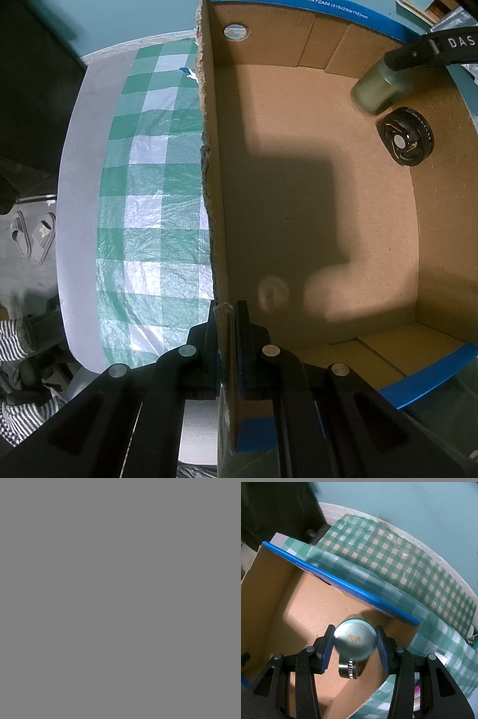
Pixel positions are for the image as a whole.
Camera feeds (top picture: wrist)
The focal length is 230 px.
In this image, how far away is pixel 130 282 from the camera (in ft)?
0.60

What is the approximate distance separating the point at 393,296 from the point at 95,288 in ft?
0.99

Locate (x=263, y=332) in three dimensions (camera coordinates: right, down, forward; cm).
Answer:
(1.1, 4.0, 9.2)

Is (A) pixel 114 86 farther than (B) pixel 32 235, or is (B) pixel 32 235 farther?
(B) pixel 32 235

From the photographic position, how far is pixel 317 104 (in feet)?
0.63

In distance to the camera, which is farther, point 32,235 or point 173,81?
point 32,235

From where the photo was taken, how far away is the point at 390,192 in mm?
195

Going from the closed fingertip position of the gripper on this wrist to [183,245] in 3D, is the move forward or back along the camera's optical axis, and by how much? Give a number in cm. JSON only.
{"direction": "forward", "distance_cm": 5.6}

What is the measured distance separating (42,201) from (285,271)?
1261 millimetres

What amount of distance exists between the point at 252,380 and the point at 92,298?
0.19 metres

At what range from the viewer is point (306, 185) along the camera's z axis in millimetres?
191

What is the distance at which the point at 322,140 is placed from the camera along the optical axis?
192mm

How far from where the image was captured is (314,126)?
0.631 ft

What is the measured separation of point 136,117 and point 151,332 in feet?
0.69

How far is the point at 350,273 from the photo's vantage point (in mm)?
191

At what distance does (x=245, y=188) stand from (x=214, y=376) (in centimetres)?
15.1

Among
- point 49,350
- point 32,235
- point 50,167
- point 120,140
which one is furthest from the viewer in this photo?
point 32,235

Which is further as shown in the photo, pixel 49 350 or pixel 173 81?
pixel 49 350

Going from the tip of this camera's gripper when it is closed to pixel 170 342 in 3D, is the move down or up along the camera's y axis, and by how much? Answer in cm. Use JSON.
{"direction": "down", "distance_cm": 5.3}

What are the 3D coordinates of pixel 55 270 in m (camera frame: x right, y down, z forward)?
(-0.906, 0.147, 0.839)

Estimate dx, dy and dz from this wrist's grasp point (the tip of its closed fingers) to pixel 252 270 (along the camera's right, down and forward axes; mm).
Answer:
(19, -14, 58)

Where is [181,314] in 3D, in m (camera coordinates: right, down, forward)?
(-0.050, 0.066, 0.183)

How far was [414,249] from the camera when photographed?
0.20 metres

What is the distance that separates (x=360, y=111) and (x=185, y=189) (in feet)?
0.68

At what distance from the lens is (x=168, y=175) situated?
18.6 cm

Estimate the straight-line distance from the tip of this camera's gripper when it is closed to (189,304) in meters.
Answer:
0.07

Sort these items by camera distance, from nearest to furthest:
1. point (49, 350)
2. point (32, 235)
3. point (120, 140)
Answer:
point (120, 140) → point (49, 350) → point (32, 235)
